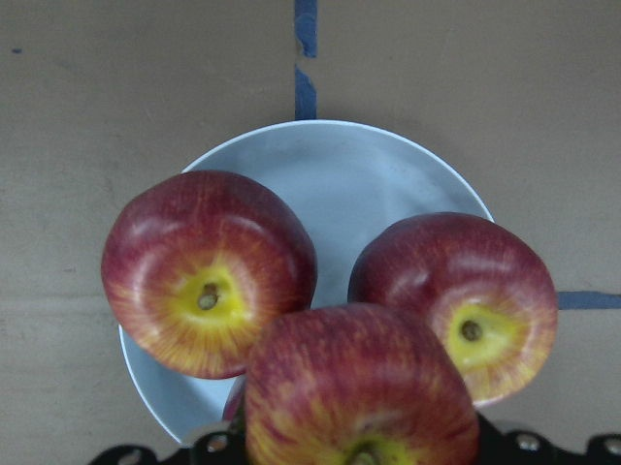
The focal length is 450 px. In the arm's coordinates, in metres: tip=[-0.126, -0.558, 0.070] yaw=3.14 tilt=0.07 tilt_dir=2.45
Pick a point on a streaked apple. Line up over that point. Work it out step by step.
Streaked apple: at (456, 270)
Spot straight below the gripper: (328, 324)
Offset right in the picture ≈ 0.040 m
Offset up in the picture ≈ 0.044 m
Picture right, in the arm's axes = (cos(yaw), sin(yaw)) = (cos(3.14), sin(3.14)) = (-1.000, 0.002)
Picture up, in the arm's axes = (-sin(yaw), cos(yaw)) = (-0.002, -1.000)
Move = offset right × picture right + offset up × picture up = 0.040 × (-1.000, 0.002) + 0.044 × (-0.002, -1.000) = (-0.040, -0.044) m
Target = tip + move = (-0.126, -0.558) + (-0.040, -0.044) = (-0.166, -0.602) m
Distance to move = √((-0.040)² + (-0.044)²) = 0.059 m
Lined up before moving (within 0.02 m)? 0.059 ≥ 0.02, so no
